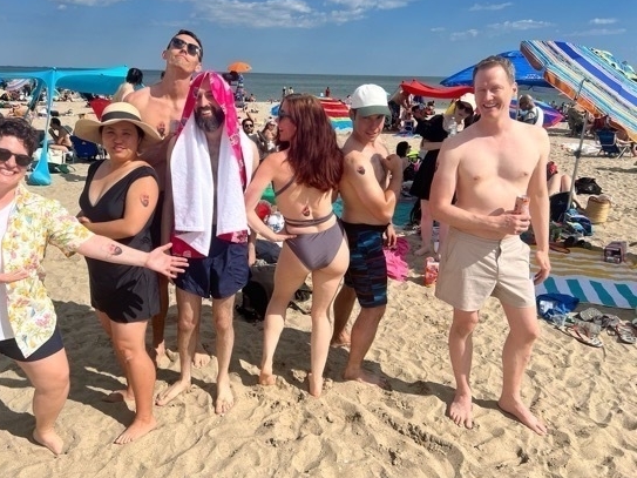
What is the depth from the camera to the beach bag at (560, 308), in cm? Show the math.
Edge pixels: (537, 307), (579, 302)
Physical span parallel to the image plane ≈ 39.8 cm
Apparent span = √((579 - 537)² + (307 - 302)²) = 42 px
Focal length ≈ 520 px
Depth = focal length × physical span / apparent span = 520 × 39.8 / 42 = 492.8 cm
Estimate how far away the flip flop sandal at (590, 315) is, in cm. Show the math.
Edge pixels: (580, 318), (600, 311)
Physical span parallel to the image plane ≈ 19.8 cm
Apparent span = √((600 - 580)² + (318 - 311)²) = 21 px
Depth = focal length × physical span / apparent span = 520 × 19.8 / 21 = 490.3 cm
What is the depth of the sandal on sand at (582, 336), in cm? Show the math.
Edge pixels: (564, 326), (602, 346)
Physical span parallel to the image plane ≈ 37.6 cm
Apparent span = √((602 - 564)² + (346 - 326)²) = 43 px
Depth = focal length × physical span / apparent span = 520 × 37.6 / 43 = 454.7 cm
